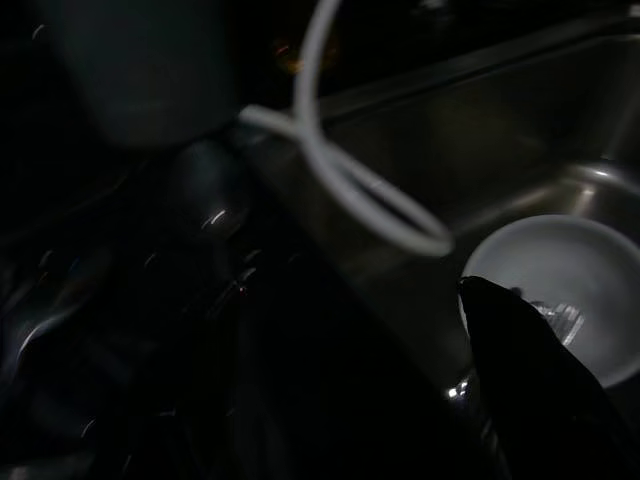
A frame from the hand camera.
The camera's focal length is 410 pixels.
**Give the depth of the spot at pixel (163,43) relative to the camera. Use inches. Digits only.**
9.0

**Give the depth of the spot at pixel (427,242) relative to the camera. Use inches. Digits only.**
9.1

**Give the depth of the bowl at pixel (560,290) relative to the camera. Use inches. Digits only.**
14.8

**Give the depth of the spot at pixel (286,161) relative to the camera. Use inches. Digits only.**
12.3

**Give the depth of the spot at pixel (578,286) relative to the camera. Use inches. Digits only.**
14.5

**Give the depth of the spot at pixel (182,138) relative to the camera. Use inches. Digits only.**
10.5

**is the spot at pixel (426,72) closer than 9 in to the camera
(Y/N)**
N

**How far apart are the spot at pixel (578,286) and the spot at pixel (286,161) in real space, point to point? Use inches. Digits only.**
11.2

